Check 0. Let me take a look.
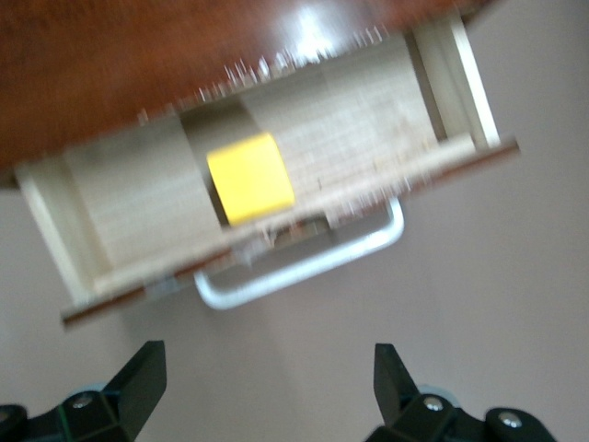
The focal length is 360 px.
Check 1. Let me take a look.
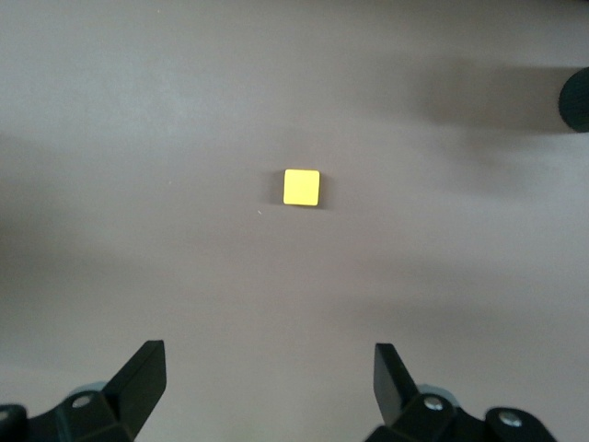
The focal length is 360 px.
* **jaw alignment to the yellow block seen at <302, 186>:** 0.9 in to the right and 2.8 in up
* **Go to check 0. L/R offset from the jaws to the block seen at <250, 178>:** 0.8 in to the left
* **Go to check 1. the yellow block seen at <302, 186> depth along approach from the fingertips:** 14.6 in
